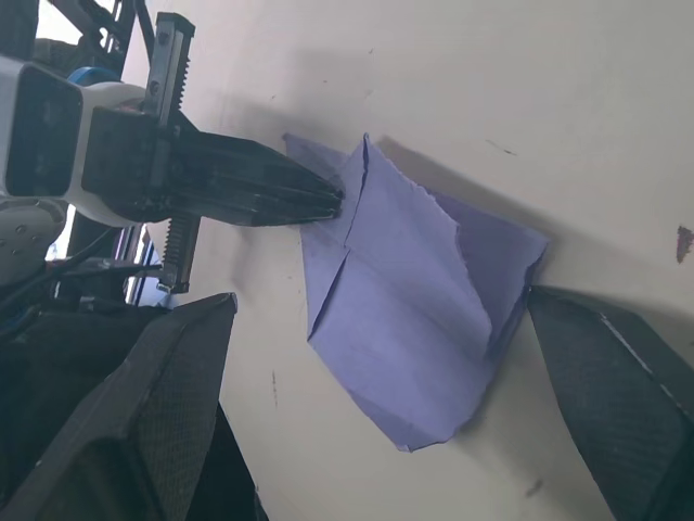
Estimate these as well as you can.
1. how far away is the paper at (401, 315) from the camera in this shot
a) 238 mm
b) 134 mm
b) 134 mm
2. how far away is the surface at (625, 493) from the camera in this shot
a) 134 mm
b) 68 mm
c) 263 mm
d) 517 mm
b) 68 mm
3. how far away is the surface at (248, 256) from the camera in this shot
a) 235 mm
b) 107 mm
a) 235 mm
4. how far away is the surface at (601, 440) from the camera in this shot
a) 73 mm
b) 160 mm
a) 73 mm
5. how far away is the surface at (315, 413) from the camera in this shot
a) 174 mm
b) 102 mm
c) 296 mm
a) 174 mm
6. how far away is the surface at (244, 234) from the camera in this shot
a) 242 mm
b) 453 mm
a) 242 mm
